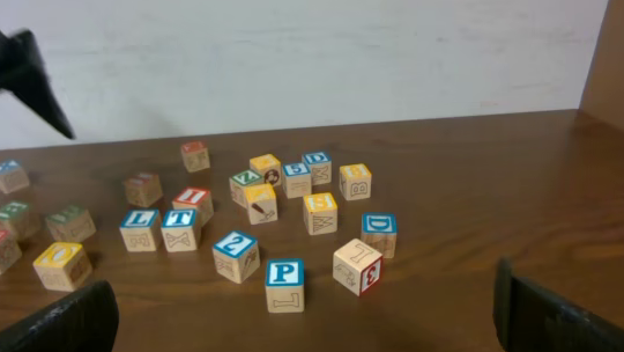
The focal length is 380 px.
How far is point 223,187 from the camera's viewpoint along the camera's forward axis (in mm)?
471

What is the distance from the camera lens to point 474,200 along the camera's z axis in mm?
433

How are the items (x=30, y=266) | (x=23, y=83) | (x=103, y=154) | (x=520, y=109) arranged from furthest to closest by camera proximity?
(x=520, y=109)
(x=103, y=154)
(x=30, y=266)
(x=23, y=83)

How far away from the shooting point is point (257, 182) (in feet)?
1.39

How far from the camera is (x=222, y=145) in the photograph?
1.891 feet

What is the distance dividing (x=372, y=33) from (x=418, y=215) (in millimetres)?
305

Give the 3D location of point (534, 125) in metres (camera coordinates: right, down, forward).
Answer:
(0.361, -0.081, 0.614)

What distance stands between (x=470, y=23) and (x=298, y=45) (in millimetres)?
268

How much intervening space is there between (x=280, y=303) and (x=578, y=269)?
0.27m

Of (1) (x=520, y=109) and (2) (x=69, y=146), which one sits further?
(1) (x=520, y=109)

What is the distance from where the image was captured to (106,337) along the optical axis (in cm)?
8.6

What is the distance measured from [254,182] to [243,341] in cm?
18.4

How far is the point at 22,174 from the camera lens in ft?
1.55

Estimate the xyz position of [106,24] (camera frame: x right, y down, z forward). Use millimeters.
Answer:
(-288, -212, 517)

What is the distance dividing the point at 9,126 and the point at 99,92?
15.5 centimetres

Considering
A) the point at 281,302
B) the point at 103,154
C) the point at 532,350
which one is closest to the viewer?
the point at 532,350

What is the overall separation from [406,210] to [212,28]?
14.65 inches

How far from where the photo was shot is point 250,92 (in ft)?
1.93

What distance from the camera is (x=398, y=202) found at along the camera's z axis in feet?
1.43

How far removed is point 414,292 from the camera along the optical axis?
318mm

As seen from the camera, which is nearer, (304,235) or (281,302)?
(281,302)

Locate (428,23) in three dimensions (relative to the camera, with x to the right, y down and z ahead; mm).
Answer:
(176, -231, 573)

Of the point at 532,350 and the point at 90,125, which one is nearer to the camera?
the point at 532,350
